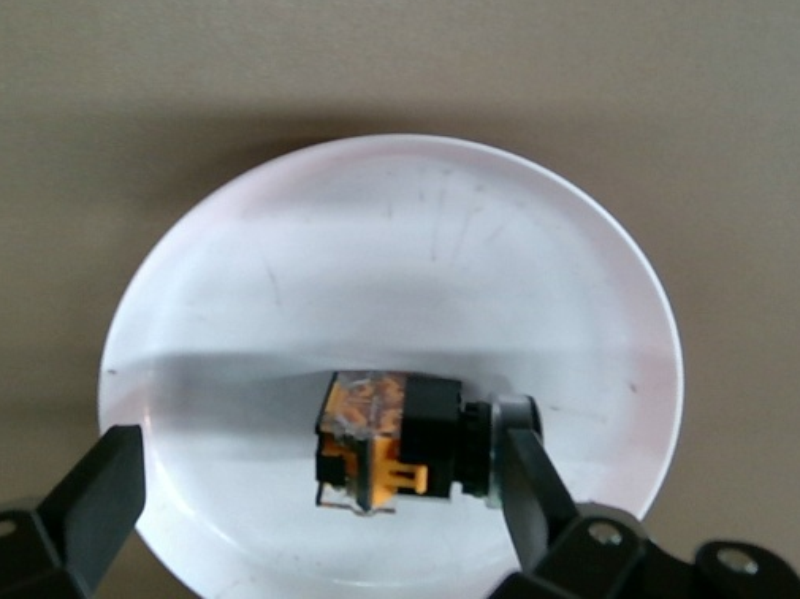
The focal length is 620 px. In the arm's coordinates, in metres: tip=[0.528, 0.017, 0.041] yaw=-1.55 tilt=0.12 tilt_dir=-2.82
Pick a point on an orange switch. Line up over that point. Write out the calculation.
Orange switch: at (388, 441)
Going straight down, the gripper lands at: (330, 400)
Error right in the image ~ 0.017 m
Error up in the image ~ -0.007 m
Image right, in the arm's axes = (cos(yaw), sin(yaw)) = (cos(-1.55), sin(-1.55)) = (0.021, -1.000)
Image up, in the arm's axes = (-sin(yaw), cos(yaw)) = (1.000, 0.021)
Move = error right * image right + error up * image up = 0.017 * (0.021, -1.000) + (-0.007) * (1.000, 0.021) = (-0.007, -0.017) m
New position = tip + move = (0.528, 0.017) + (-0.007, -0.017) = (0.521, 0.000) m
Length of the move = sqrt((-0.007)**2 + (-0.017)**2) = 0.018 m
Lined up before moving (within 0.02 m)? 0.018 < 0.02, so yes
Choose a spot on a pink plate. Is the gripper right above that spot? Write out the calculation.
Pink plate: at (398, 251)
Going straight down, the gripper lands at: (330, 400)
Error right in the image ~ 0.023 m
Error up in the image ~ 0.041 m
Image right, in the arm's axes = (cos(yaw), sin(yaw)) = (cos(-1.55), sin(-1.55)) = (0.021, -1.000)
Image up, in the arm's axes = (-sin(yaw), cos(yaw)) = (1.000, 0.021)
Move = error right * image right + error up * image up = 0.023 * (0.021, -1.000) + 0.041 * (1.000, 0.021) = (0.041, -0.022) m
New position = tip + move = (0.528, 0.017) + (0.041, -0.022) = (0.569, -0.005) m
Length of the move = sqrt(0.041**2 + (-0.022)**2) = 0.047 m
Lined up (within 0.02 m)? 0.047 >= 0.02, so no
